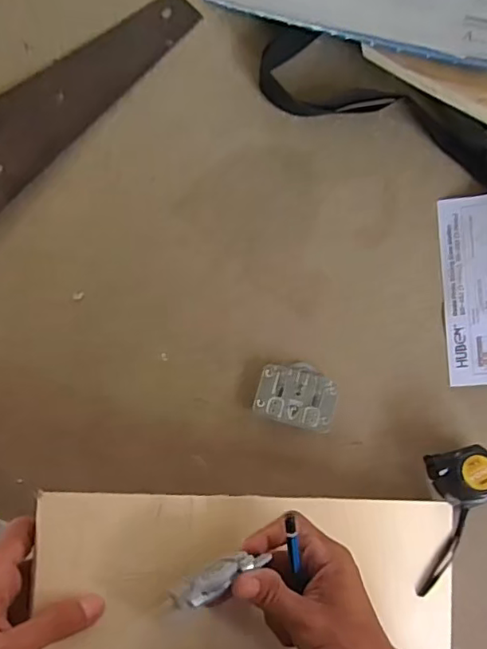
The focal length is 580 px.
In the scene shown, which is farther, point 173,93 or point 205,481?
point 173,93

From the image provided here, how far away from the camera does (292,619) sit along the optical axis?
34.7cm

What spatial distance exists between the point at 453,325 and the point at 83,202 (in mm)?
414

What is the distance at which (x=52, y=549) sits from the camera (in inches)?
14.65

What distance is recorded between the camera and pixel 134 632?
37.4cm

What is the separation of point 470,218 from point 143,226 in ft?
1.159

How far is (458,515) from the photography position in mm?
537

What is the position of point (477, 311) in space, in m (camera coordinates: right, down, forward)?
(0.249, -0.014, 0.599)

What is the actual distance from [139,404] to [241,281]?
167 millimetres

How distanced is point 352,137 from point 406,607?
49.8cm

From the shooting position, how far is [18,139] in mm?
677

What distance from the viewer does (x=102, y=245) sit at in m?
0.656

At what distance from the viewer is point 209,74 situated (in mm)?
694

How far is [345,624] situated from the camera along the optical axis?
35.0 cm

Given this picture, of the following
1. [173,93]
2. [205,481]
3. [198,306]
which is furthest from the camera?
[173,93]

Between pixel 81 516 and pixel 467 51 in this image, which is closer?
pixel 81 516

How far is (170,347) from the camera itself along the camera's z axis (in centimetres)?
61.6

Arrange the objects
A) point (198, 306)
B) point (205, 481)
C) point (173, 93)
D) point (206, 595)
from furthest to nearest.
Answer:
point (173, 93) → point (198, 306) → point (205, 481) → point (206, 595)

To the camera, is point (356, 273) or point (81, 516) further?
point (356, 273)

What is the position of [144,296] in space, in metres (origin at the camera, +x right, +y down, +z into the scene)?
(-0.101, -0.025, 0.636)

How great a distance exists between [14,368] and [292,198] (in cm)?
33.9

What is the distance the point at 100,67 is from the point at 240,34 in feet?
0.509

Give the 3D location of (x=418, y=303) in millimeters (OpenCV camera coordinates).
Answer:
(188, -22, 614)
